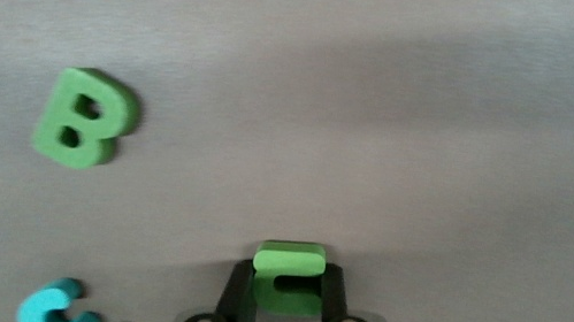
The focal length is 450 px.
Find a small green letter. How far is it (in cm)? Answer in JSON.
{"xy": [93, 108], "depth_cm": 14.9}
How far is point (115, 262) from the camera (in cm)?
15.8
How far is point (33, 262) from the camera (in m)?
0.158
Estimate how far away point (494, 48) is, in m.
0.146
